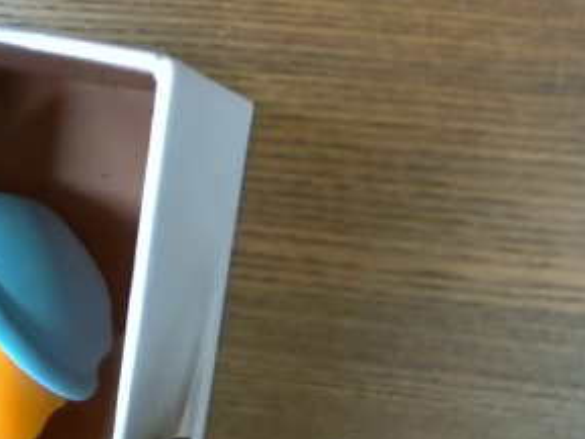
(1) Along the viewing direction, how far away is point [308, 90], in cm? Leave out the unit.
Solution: 16.0
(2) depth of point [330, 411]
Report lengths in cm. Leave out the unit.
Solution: 16.9
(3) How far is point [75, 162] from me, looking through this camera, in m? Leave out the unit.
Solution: 0.162
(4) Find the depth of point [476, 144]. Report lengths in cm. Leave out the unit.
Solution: 16.0
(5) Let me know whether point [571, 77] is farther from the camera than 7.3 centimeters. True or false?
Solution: true
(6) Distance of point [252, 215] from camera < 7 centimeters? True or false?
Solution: false
